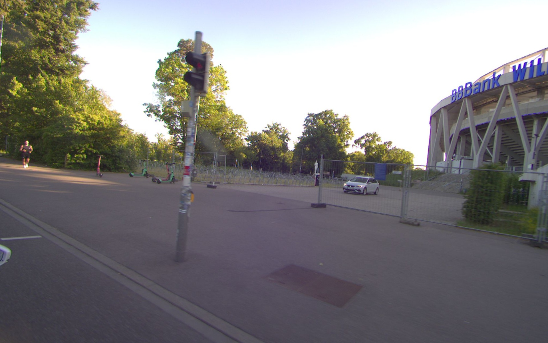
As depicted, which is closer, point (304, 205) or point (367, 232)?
point (367, 232)

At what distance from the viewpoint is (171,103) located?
46.6 metres

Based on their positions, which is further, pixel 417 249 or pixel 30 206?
pixel 30 206

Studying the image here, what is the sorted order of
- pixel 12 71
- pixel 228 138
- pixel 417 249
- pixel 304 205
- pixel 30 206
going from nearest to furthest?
pixel 417 249 → pixel 30 206 → pixel 304 205 → pixel 12 71 → pixel 228 138

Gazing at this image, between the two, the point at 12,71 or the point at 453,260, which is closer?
the point at 453,260

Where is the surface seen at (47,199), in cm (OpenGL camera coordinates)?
(-713, -61, -881)

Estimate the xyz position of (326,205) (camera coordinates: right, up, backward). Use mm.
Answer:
(2198, -1102, -12155)

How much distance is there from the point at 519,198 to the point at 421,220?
21.8m

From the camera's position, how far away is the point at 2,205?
24.3 feet

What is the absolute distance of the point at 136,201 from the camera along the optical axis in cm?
985

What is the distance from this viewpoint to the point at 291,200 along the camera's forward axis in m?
14.0

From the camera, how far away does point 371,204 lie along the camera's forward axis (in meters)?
15.8

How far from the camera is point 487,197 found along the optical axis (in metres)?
10.6

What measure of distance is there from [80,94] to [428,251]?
25866 mm

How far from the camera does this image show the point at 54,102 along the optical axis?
2121cm

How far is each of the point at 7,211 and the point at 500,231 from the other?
576 inches

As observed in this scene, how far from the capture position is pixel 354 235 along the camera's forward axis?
7407 millimetres

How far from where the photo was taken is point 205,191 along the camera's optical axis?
15.0 meters

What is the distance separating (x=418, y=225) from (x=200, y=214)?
7121 millimetres

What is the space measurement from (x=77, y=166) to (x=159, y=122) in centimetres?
3557

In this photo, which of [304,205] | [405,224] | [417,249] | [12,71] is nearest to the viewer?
[417,249]

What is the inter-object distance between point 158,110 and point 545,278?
4993 centimetres

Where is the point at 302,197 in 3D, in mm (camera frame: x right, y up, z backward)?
(1565, -1016, -16452)
